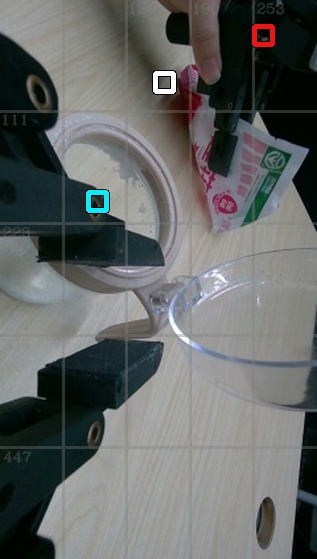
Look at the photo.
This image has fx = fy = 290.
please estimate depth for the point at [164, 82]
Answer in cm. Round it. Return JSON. {"result_cm": 32}
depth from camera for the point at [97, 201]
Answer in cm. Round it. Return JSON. {"result_cm": 7}
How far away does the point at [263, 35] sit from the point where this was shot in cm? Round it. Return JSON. {"result_cm": 21}
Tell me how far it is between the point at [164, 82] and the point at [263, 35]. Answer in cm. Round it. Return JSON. {"result_cm": 13}
